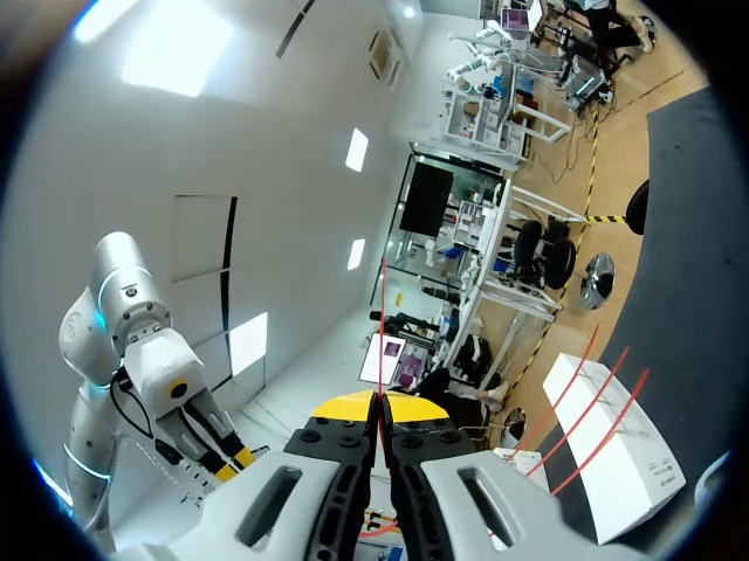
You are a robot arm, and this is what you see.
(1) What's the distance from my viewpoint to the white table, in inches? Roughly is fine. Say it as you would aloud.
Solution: Sixty-eight inches.
